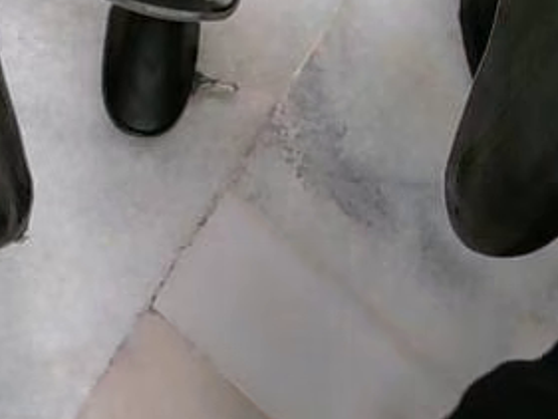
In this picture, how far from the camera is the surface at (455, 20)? 69.7 cm
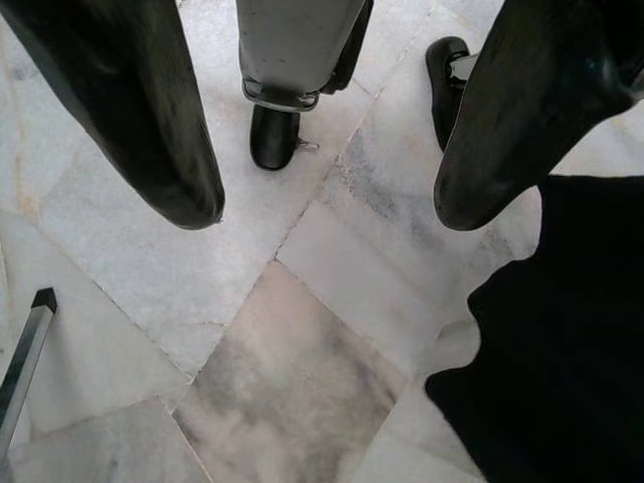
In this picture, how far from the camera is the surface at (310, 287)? 66.0 cm
